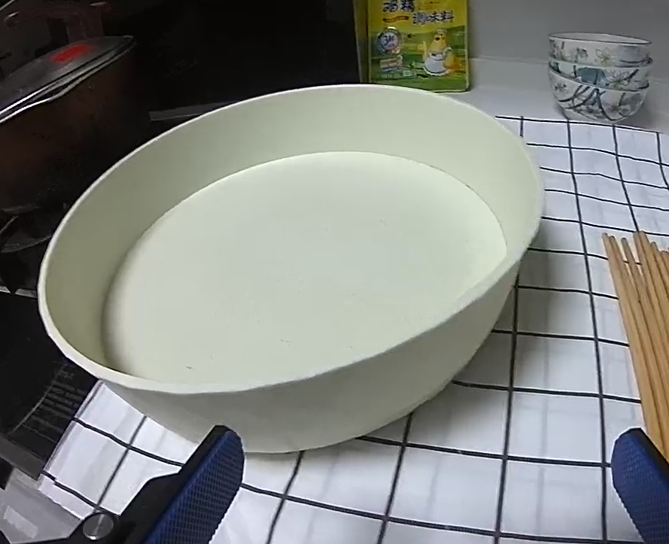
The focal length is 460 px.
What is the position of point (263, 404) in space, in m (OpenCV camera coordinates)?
(-0.026, 0.045, 0.155)

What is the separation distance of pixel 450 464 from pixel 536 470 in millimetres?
40

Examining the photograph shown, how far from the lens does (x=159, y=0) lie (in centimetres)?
53.6

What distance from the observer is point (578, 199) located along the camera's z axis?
0.330m

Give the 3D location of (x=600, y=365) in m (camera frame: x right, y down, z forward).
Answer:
(0.142, 0.050, 0.213)

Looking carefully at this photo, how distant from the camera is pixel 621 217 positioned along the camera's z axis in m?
0.309

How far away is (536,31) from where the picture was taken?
492 millimetres

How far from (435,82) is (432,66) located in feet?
0.070

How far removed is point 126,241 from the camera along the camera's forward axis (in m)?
0.325

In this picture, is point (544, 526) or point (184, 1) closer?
point (544, 526)

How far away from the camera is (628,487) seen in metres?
0.083

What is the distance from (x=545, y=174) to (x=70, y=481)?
16.46 inches

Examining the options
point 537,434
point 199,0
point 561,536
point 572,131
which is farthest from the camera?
point 199,0

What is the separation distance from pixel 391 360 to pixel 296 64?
0.503m

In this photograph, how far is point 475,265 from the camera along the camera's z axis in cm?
25.6

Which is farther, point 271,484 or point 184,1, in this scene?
point 184,1

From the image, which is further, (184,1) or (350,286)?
(184,1)

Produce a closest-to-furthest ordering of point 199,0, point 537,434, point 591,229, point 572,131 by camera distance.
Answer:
1. point 537,434
2. point 591,229
3. point 572,131
4. point 199,0

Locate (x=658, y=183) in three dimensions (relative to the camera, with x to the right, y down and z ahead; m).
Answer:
(0.290, -0.088, 0.340)

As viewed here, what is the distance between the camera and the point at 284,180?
363 mm

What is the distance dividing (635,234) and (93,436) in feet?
1.266

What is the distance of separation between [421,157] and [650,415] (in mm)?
250

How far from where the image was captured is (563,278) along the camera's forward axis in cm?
26.8
